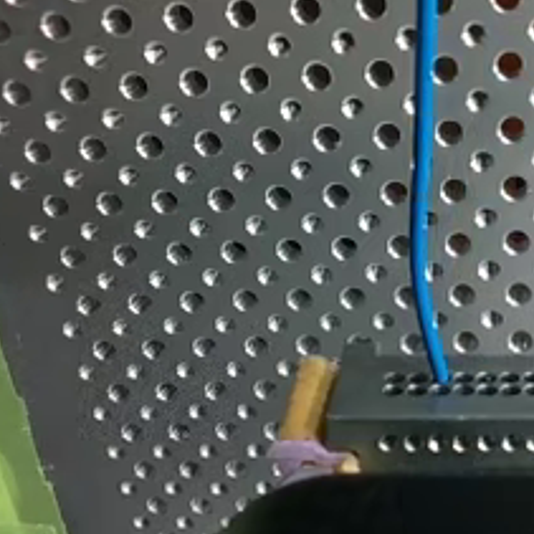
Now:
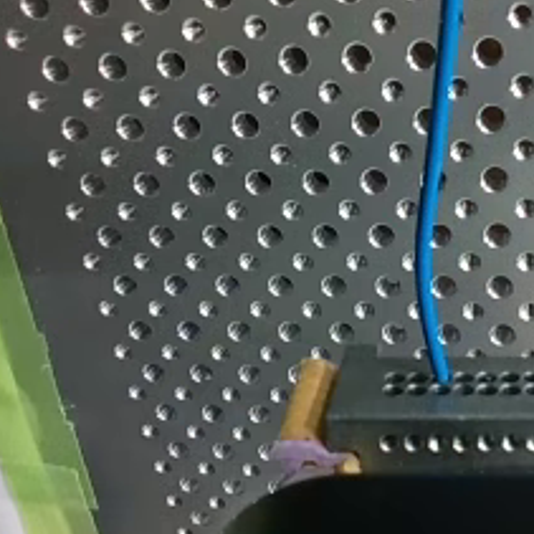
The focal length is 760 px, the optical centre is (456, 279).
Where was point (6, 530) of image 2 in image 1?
out of view
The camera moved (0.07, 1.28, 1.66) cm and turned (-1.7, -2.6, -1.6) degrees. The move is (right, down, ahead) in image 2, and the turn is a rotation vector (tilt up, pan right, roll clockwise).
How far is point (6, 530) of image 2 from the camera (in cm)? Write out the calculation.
Match in image 1: out of view, so can't triangulate
Depth ≈ 36.6 cm
